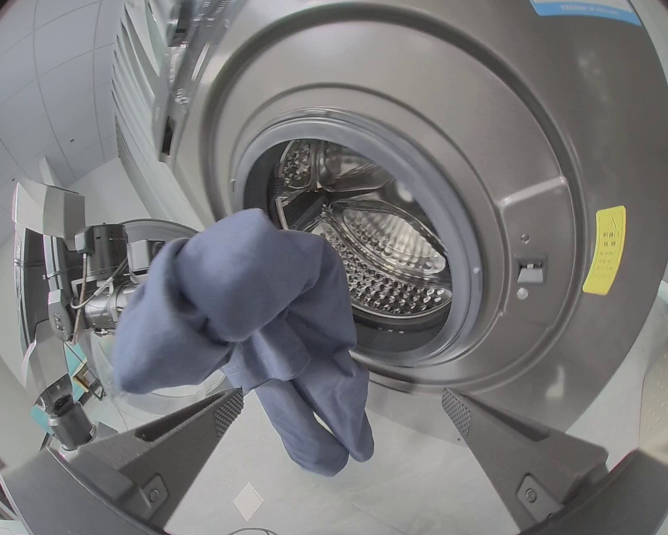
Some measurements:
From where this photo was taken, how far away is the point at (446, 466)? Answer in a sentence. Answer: The depth of the point at (446, 466) is 12.0 inches.
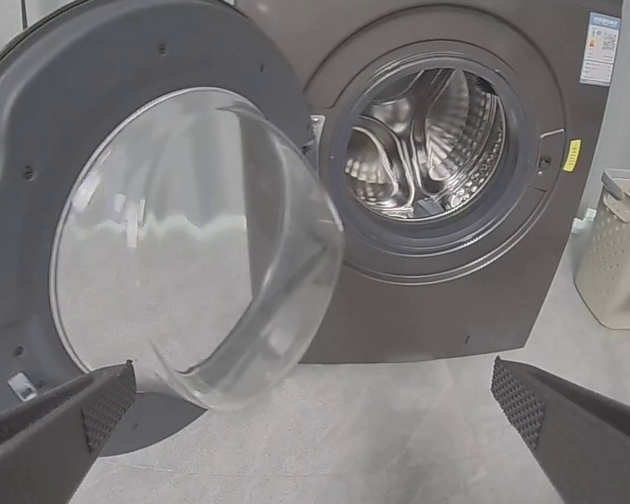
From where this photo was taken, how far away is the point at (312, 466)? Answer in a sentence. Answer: The depth of the point at (312, 466) is 25.0 inches.
